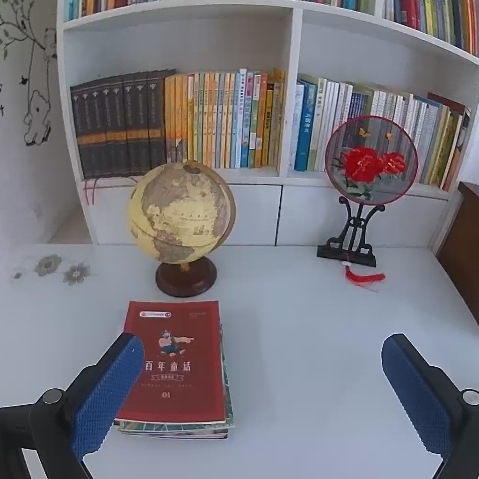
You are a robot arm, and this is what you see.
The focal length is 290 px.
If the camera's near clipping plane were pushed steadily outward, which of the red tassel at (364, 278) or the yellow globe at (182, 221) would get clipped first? the yellow globe
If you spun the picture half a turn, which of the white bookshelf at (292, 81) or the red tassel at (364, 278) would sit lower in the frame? the white bookshelf
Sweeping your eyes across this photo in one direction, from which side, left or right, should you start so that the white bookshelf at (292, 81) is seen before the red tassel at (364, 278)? left
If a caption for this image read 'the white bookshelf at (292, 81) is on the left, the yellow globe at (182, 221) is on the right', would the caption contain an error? yes
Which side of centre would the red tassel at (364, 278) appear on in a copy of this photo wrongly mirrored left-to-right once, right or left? left
